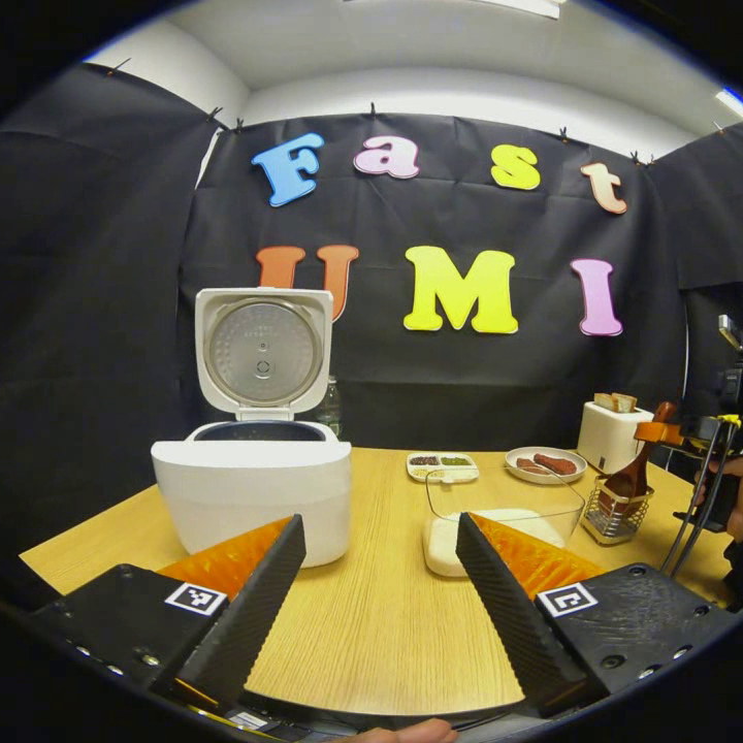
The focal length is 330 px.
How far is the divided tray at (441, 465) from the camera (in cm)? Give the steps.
True size ~ 16.0 cm
Edges: (405, 467), (478, 469)
Size in the image = sqrt((478 - 405)**2 + (469 - 467)**2) = 73 px
Distance = focal length * true size / size in the image = 330 * 16.0 / 73 = 72.3 cm
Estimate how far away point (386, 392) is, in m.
0.946
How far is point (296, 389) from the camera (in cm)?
55.5
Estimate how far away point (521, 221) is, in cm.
92.0
